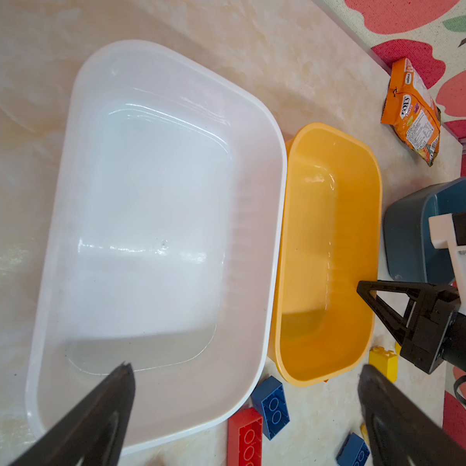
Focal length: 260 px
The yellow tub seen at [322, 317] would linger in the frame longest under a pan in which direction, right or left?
right
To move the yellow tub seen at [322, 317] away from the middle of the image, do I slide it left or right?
right
